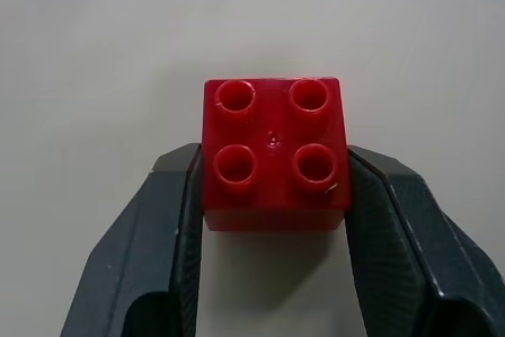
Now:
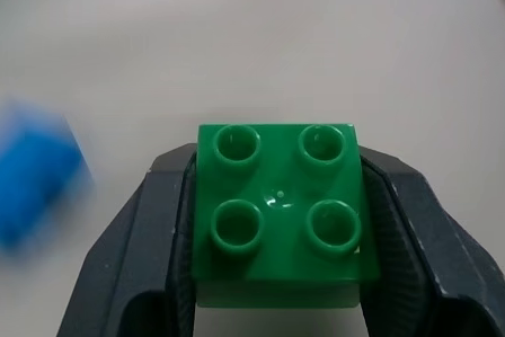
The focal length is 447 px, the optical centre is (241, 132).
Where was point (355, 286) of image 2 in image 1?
on the gripper
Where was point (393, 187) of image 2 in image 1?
on the gripper
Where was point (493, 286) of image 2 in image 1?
on the gripper
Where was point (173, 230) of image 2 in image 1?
on the gripper
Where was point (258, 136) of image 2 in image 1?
moved
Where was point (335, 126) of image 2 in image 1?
moved
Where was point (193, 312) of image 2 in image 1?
on the gripper
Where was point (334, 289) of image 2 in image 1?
on the gripper
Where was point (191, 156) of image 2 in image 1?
on the gripper
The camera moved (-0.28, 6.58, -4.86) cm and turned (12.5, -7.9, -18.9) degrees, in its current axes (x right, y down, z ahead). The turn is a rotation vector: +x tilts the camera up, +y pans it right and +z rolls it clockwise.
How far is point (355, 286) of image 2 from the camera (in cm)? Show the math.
Same point in image 1: it moves with the camera, so can't triangulate
Depth ≈ 7.6 cm
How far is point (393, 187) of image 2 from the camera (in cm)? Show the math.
Same point in image 1: it moves with the camera, so can't triangulate
Depth ≈ 7.6 cm
